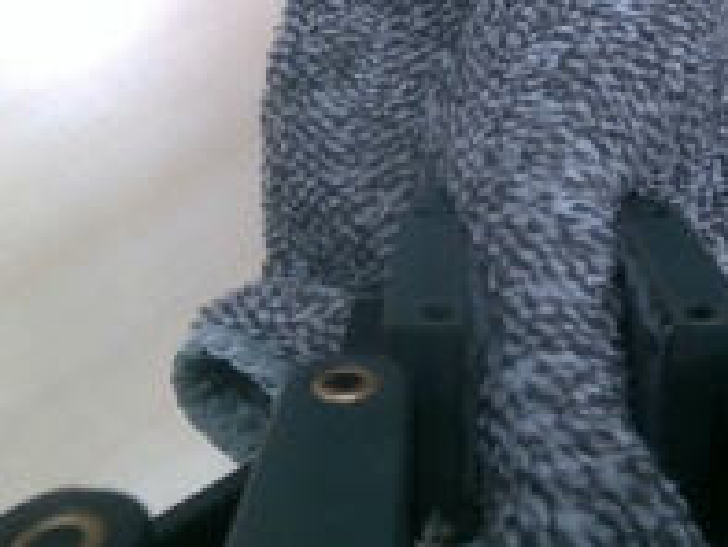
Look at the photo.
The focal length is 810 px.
1. What's the depth to pixel column 570, row 345?
[a] 4 centimeters [b] 8 centimeters
b
2. Is distance camera to pixel column 404, row 419 smaller than 3.4 centimeters?
[a] No [b] Yes
a
3. i need the depth for pixel column 519, row 349
[a] 37 centimeters [b] 78 centimeters [c] 18 centimeters [d] 8 centimeters
d
4. Let me know the depth of pixel column 726, row 242.
[a] 7 centimeters [b] 11 centimeters
b
